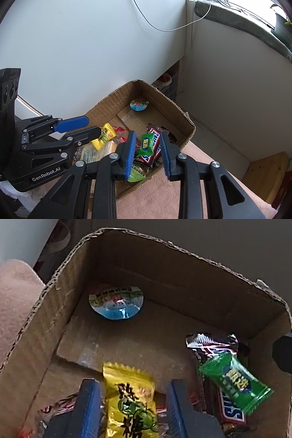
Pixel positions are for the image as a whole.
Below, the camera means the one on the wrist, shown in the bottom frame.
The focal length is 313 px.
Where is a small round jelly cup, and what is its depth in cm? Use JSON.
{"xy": [117, 301], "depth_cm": 23.4}
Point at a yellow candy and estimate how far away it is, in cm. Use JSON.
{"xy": [129, 413], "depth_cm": 11.5}
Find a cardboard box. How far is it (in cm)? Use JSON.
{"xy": [266, 301], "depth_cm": 22.9}
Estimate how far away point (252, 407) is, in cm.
16.9
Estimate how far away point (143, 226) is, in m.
0.71
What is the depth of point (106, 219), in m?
0.72
